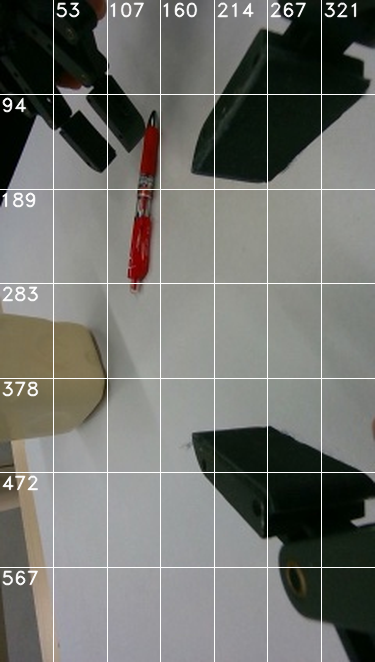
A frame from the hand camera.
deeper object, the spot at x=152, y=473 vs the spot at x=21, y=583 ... spot at x=21, y=583
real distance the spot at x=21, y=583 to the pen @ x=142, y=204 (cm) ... 173.4
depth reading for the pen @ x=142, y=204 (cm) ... 27.1
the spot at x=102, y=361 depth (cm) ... 30.5
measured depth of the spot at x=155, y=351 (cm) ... 25.6
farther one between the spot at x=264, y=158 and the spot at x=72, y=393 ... spot at x=72, y=393
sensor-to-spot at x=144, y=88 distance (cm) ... 30.3
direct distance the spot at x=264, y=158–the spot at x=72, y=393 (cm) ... 23.2
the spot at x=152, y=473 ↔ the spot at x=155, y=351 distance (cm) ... 8.8
